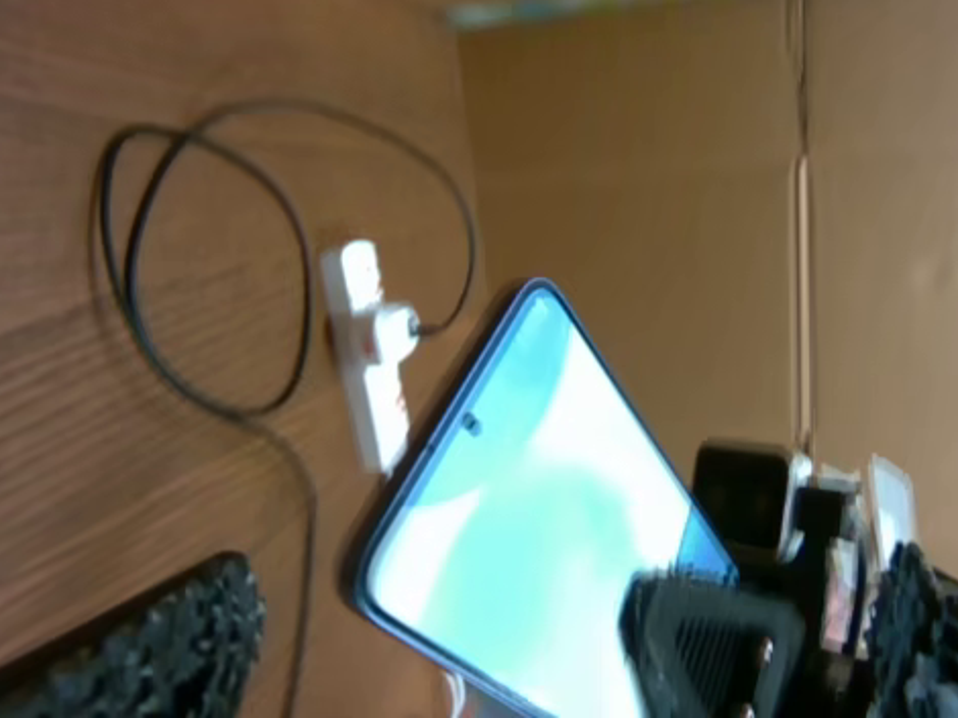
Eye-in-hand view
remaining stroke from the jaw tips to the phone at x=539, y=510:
5 cm.
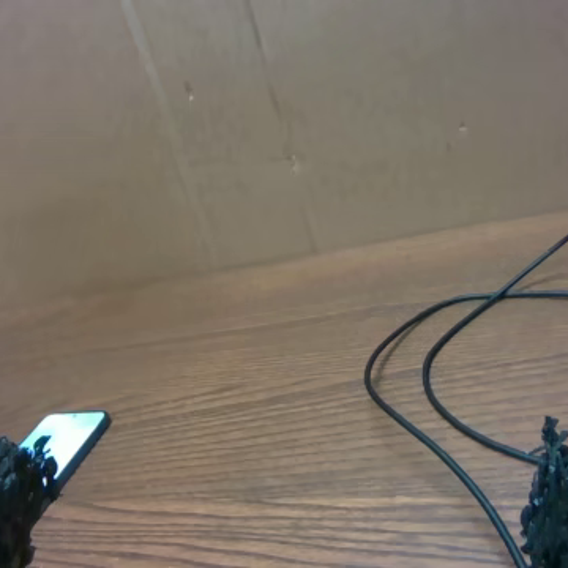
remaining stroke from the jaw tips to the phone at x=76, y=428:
28 cm.
